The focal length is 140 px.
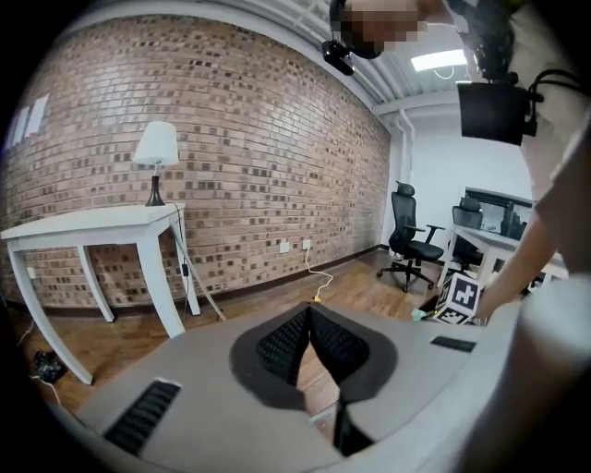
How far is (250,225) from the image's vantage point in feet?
3.176

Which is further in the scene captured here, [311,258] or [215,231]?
[311,258]

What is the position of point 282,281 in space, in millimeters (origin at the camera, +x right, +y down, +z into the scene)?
(-171, 437, 1234)

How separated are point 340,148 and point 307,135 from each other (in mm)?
456

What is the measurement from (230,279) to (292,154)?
3.540 feet

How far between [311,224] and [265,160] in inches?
27.34

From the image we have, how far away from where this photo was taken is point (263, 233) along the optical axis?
1.043 metres

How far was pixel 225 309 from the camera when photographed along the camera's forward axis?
85.7 cm

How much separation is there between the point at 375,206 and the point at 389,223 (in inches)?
23.02

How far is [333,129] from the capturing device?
3.990 ft

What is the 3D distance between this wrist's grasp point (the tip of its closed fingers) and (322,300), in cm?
108.2

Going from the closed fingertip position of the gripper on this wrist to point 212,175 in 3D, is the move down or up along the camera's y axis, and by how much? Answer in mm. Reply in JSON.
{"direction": "up", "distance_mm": 410}

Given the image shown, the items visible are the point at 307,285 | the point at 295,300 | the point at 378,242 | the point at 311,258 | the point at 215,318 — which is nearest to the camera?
the point at 215,318

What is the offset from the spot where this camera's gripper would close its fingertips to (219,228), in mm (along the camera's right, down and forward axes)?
(-543, -86, 730)

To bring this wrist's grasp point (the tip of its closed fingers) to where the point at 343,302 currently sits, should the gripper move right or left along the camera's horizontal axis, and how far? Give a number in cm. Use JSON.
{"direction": "right", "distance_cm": 34.1}

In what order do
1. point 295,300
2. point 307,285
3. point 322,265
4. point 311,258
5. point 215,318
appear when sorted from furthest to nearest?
point 322,265 > point 311,258 > point 307,285 > point 295,300 > point 215,318

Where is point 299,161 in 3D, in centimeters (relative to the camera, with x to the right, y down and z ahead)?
(-1.0, -60.2, 108.2)

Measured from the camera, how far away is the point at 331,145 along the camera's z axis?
123.9cm

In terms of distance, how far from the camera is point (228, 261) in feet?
3.017

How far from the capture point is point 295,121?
965mm

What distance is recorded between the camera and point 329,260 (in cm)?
159.8

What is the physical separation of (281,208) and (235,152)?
0.520m

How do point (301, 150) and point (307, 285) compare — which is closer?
point (301, 150)

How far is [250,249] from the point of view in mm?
1006

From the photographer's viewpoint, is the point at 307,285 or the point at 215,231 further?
the point at 307,285

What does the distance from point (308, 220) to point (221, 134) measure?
3.150 ft

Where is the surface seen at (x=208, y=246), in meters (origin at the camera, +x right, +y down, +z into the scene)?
(-0.607, 0.083, 0.817)
